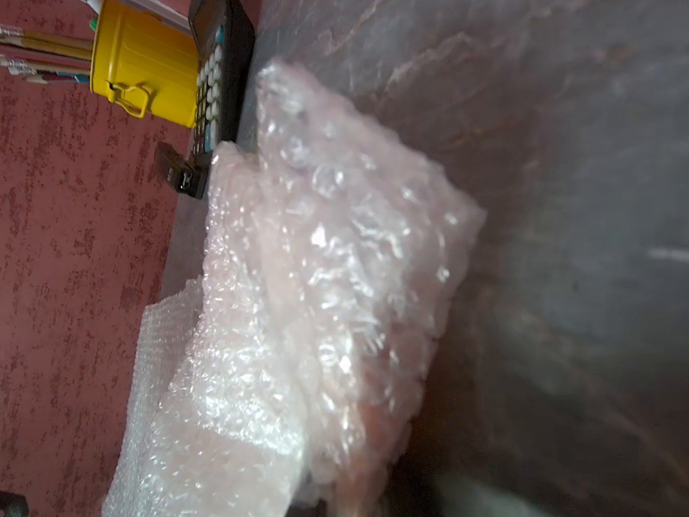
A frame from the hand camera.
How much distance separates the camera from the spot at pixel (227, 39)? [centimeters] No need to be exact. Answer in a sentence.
From where the picture was taken, the spot at pixel (227, 39) is about 29 cm away.
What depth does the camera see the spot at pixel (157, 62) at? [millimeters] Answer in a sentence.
The camera sees the spot at pixel (157, 62) at a depth of 370 mm.
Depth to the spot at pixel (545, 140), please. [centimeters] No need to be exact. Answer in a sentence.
Measured from the camera, the spot at pixel (545, 140) is 8 cm away.
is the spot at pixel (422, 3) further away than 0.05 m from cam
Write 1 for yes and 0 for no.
1
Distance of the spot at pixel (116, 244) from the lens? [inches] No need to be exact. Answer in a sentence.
From the lens, the spot at pixel (116, 244) is about 23 in away.
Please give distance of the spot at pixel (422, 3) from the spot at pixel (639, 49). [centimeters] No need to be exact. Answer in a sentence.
The 3D distance between the spot at pixel (422, 3) and the spot at pixel (639, 49) comes to 8 cm.
